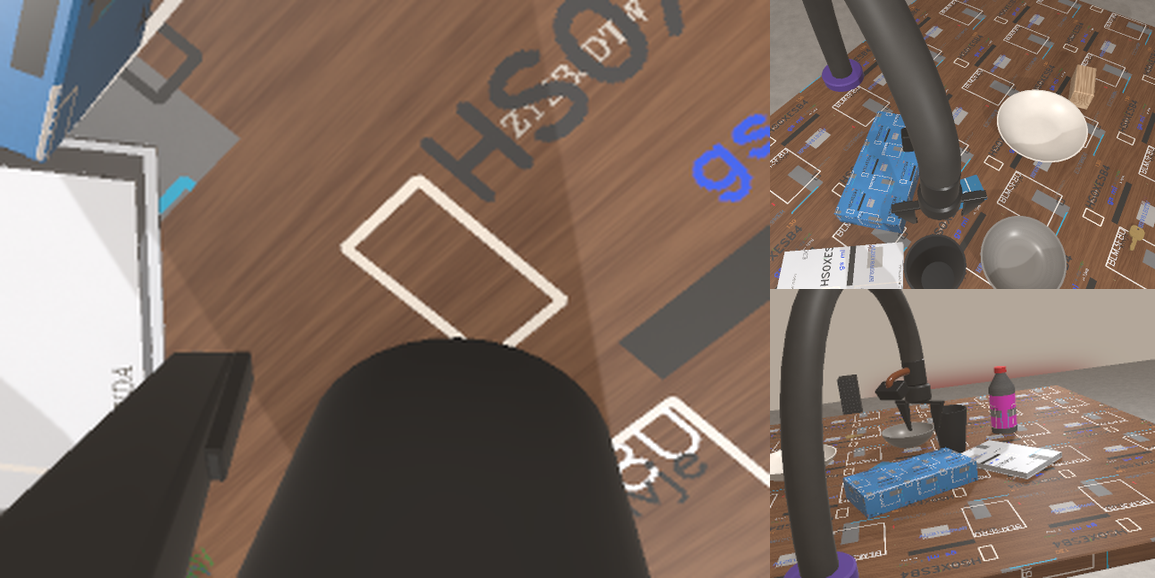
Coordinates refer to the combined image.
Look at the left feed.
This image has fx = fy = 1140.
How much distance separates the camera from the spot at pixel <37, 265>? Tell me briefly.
About 18.5 cm from the camera.
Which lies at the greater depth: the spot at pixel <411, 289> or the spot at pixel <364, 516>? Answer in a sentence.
It's the spot at pixel <411, 289>.
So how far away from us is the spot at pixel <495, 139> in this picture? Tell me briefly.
Roughly 17.7 cm.
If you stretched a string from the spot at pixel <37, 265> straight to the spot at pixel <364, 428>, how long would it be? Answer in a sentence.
The distance is about 5.8 cm.
